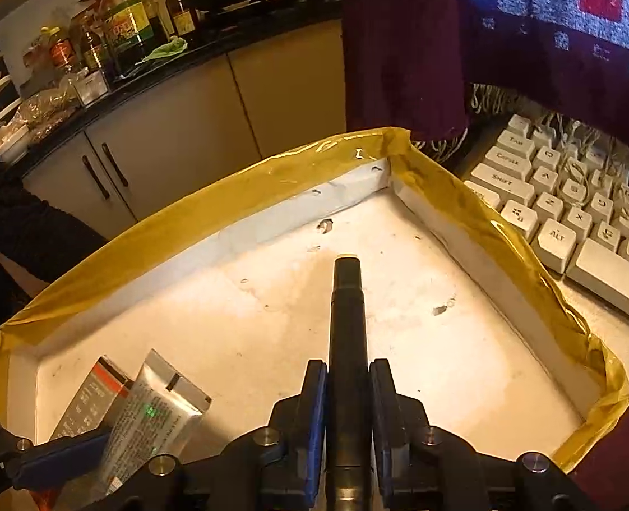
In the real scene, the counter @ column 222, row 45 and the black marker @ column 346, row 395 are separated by 33.4 inches, point to point.
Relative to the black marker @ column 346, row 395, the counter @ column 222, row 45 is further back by 23.5 inches.
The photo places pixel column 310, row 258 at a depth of 7.6 inches.
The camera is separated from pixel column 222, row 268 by 7.9 inches.
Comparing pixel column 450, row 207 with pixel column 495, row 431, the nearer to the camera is pixel column 495, row 431.
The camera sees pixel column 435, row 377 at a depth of 5.3 inches.
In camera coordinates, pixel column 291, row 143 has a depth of 38.3 inches.
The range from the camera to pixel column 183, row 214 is 7.1 inches.
